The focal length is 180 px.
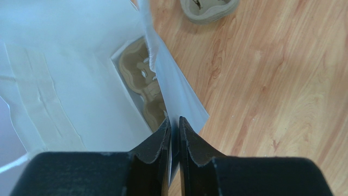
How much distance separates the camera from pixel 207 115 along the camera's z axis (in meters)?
0.372

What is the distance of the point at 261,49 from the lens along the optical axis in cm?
34.7

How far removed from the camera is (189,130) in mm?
109

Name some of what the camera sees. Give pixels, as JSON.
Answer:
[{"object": "pulp cup tray", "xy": [142, 81]}]

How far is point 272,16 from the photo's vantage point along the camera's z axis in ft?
1.120

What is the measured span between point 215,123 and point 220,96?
0.058 metres

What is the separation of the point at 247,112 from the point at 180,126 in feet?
0.901

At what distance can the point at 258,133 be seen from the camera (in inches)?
13.73

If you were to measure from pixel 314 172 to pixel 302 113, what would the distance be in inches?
14.32

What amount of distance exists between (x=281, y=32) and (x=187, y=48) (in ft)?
0.614

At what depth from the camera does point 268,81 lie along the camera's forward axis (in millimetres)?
344

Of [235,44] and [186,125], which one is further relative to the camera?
[235,44]

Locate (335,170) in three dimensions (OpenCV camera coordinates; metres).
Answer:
(0.284, 0.126, 0.312)

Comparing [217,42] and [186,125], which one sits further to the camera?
[217,42]

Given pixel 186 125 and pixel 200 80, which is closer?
pixel 186 125

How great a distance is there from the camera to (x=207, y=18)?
0.317 m

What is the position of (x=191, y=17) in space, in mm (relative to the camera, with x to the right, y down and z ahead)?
(27, -152, 324)

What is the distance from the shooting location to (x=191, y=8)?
329mm
